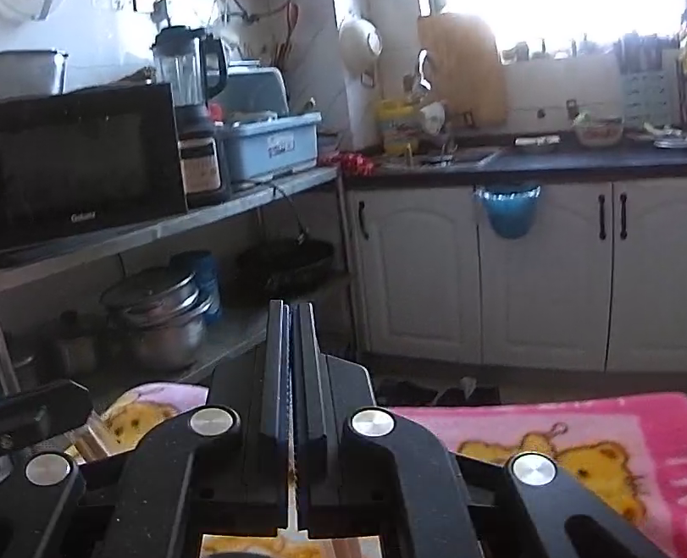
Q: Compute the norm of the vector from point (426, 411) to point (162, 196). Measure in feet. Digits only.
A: 2.0
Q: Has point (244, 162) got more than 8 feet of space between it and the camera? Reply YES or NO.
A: NO
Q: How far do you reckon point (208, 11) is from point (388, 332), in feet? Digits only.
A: 4.2
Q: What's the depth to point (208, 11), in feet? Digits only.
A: 5.1
